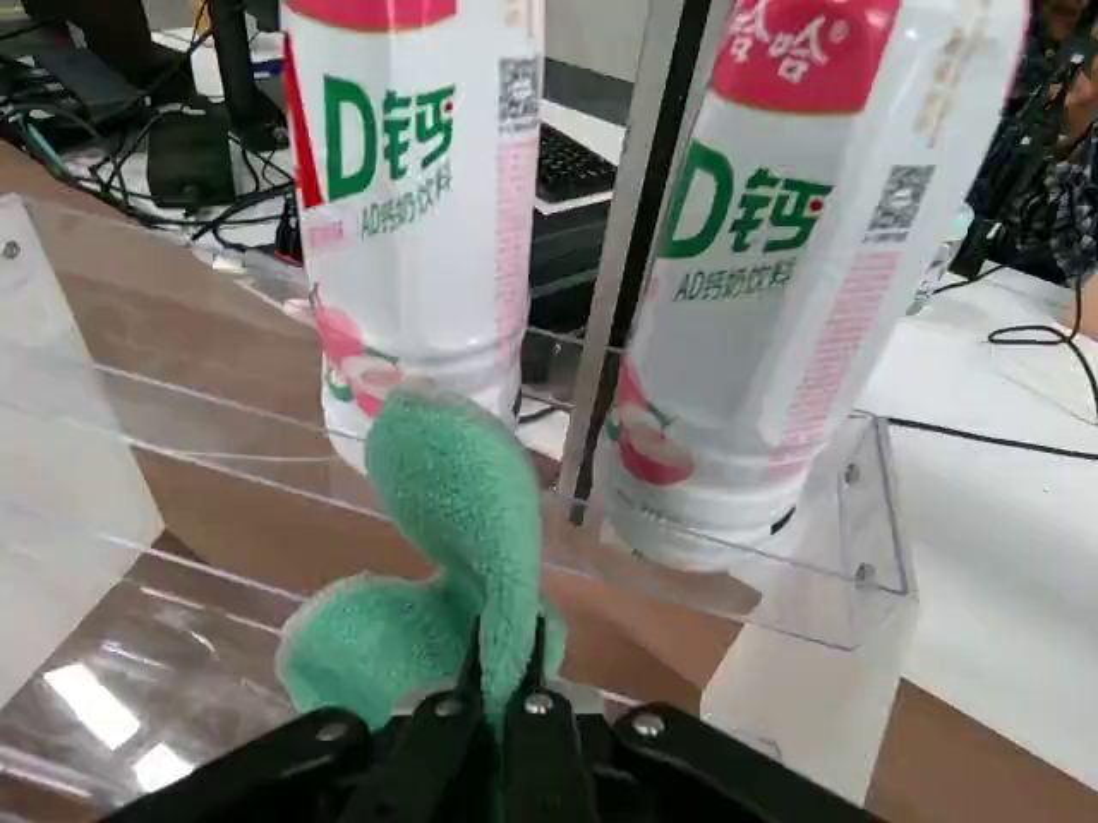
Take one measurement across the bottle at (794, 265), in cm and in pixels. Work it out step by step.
Real span ≈ 5.8 cm
Endpoints: (665, 223), (910, 303)
Apparent span = √((910 - 665)² + (303 - 223)²) = 258 px
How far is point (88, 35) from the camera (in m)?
0.825
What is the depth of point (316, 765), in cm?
9.5
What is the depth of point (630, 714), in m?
0.105
